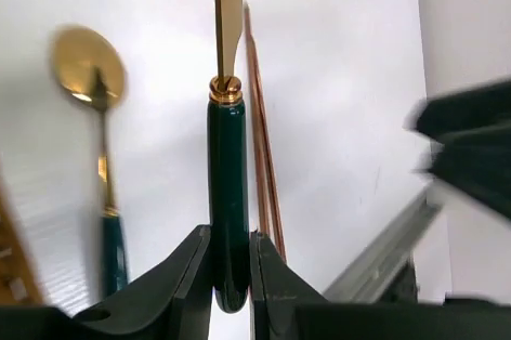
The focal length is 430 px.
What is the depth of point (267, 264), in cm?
10.6
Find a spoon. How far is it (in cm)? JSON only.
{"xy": [88, 66], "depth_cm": 22.8}
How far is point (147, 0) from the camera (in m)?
0.258
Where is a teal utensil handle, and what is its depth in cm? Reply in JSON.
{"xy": [225, 118], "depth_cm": 10.5}
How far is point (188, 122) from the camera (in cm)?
28.6
